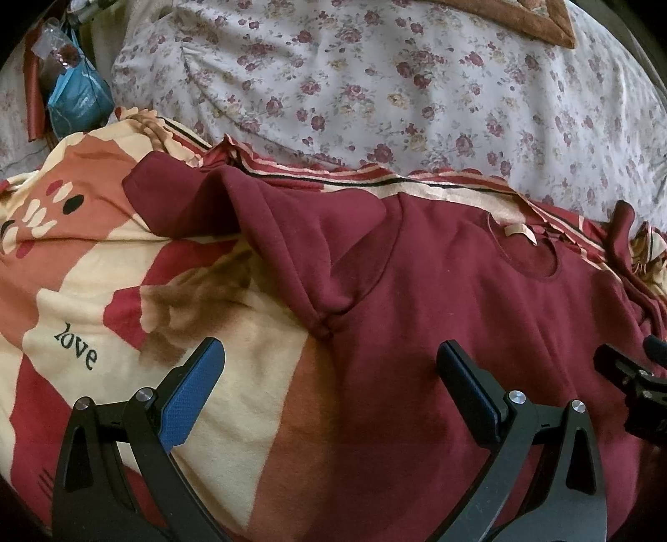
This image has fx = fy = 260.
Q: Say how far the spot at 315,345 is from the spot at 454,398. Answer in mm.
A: 87 millimetres
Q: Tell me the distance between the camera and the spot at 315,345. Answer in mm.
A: 150 millimetres
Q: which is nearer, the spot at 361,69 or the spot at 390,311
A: The spot at 390,311
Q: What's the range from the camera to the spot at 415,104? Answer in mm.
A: 265 millimetres
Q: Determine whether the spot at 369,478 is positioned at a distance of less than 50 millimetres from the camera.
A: No
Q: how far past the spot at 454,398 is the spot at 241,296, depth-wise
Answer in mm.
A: 76 millimetres
